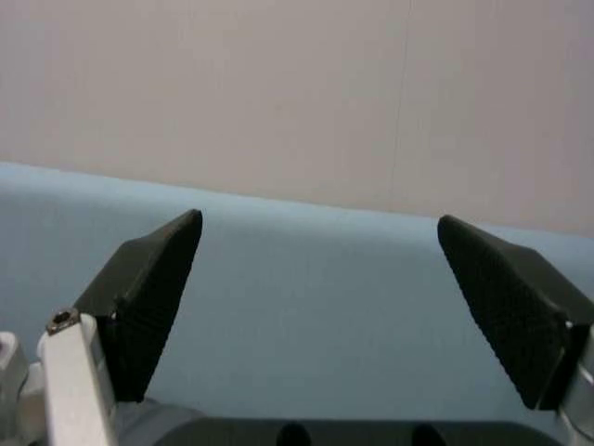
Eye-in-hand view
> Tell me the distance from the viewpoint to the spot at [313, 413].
67.8 cm
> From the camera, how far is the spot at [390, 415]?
66.5 cm
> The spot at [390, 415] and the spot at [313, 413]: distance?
17.1 cm
